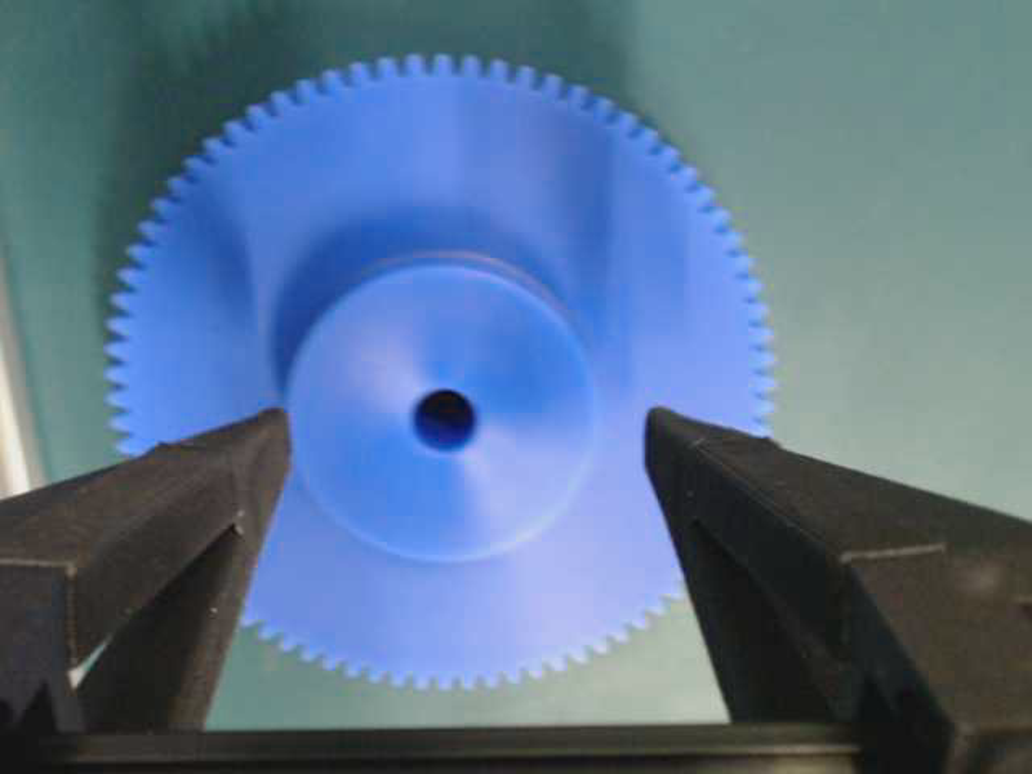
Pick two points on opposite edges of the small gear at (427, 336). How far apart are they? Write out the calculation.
Actual size: about 12.6 cm
Opposite edges: (258, 107), (641, 626)
Size in pixels = sqrt((641 - 258)^2 + (626 - 107)^2) = 645 px
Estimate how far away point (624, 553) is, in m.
0.20
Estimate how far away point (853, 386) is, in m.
0.21
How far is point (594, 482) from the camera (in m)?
0.20
